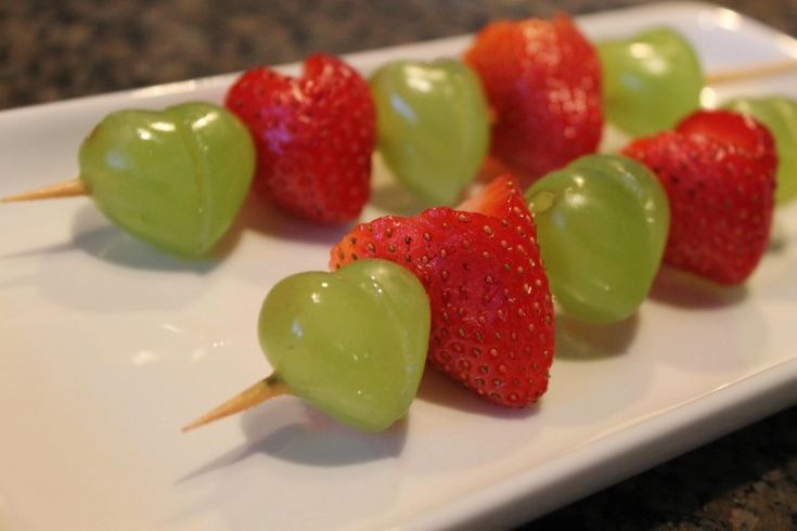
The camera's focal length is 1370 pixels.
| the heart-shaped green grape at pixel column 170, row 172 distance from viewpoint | 204 mm |
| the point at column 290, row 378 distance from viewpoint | 177 mm |
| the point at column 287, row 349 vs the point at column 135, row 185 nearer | The point at column 287, row 349 |
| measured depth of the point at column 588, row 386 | 199 mm |
